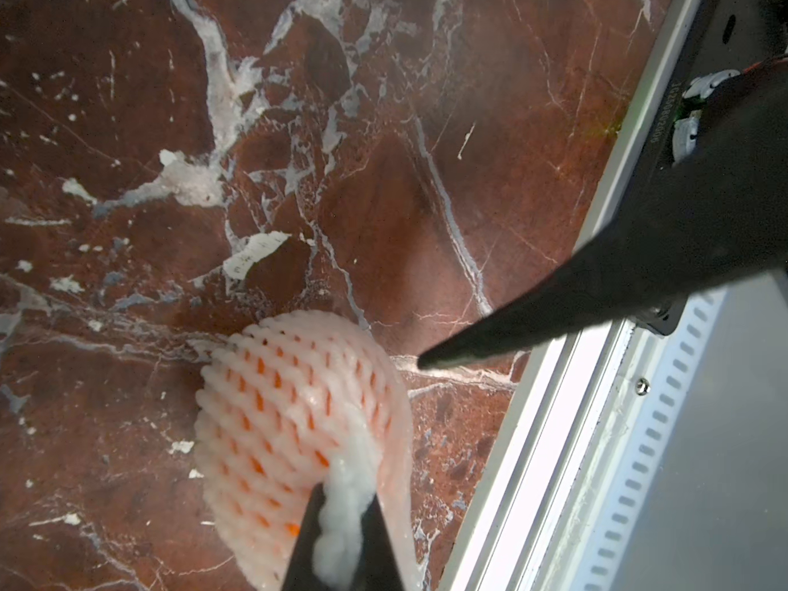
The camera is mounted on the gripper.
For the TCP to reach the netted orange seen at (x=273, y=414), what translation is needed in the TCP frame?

Left: 1.8 centimetres; up: 1.7 centimetres; forward: 1.1 centimetres

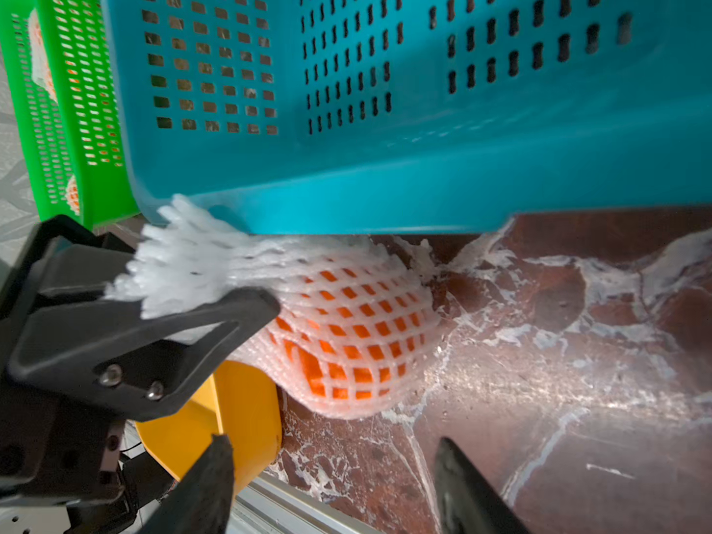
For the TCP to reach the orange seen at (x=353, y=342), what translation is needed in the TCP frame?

Right: 0.8 centimetres; up: 0.4 centimetres; forward: 3.9 centimetres

